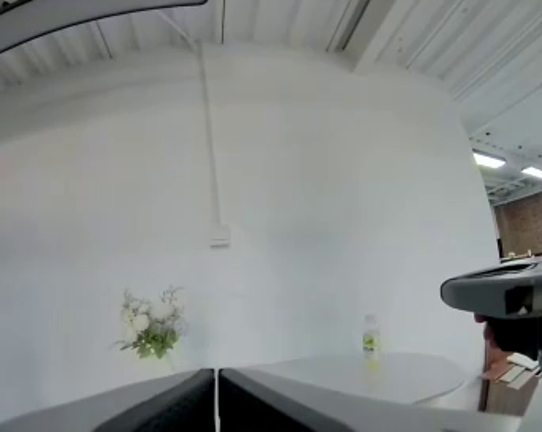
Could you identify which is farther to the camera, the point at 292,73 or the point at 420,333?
the point at 292,73

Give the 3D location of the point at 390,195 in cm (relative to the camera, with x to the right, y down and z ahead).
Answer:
(65.5, -12.3, 131.7)

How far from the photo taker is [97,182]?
0.977m

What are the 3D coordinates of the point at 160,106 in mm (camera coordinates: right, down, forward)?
(-562, -612, 1175)

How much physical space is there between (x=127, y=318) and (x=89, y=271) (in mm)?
641

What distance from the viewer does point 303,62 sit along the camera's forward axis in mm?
1496

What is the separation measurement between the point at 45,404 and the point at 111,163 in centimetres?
127.6

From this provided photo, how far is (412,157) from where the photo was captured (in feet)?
4.757

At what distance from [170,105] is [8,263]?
1211mm

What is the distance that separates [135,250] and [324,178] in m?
0.972

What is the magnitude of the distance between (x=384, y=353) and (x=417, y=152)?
1190 millimetres

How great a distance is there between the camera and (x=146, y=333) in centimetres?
43.7

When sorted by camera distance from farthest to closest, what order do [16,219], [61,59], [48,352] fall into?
[61,59]
[16,219]
[48,352]

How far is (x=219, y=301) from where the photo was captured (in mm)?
953

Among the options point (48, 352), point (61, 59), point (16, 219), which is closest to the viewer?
point (48, 352)

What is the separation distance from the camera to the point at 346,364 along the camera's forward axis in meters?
0.961

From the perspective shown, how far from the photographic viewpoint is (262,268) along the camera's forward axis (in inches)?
40.89

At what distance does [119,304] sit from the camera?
0.845m

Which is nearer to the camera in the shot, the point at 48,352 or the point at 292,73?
the point at 48,352

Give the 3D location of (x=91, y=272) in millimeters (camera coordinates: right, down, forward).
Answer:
(-793, 235, 851)

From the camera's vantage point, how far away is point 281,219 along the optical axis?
112.6 centimetres

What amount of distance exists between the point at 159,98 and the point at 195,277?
3.262ft

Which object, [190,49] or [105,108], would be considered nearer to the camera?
[105,108]
